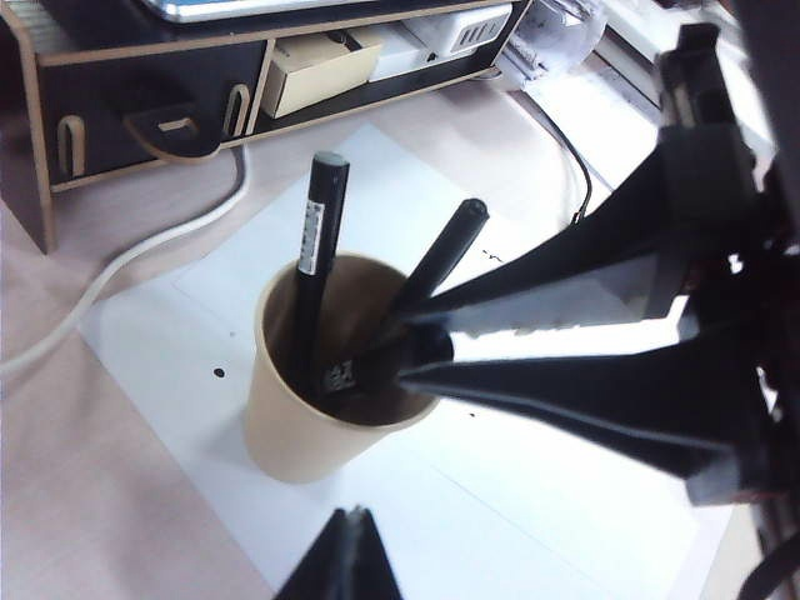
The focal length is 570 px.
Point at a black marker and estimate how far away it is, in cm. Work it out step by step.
Location: (329, 169)
Endpoints: (297, 269), (327, 274)
Span in pixels = sqrt((327 - 297)^2 + (274 - 269)^2) = 30 px
Actual span: about 1.1 cm
Depth = focal length * actual span / span in pixels = 570 * 1.1 / 30 = 20.9 cm
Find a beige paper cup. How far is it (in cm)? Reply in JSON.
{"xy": [298, 444], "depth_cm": 21.2}
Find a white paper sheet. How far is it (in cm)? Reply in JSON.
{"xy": [493, 505], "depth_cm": 29.6}
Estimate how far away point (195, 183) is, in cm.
33.3
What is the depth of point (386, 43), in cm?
38.4
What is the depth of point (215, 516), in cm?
24.1
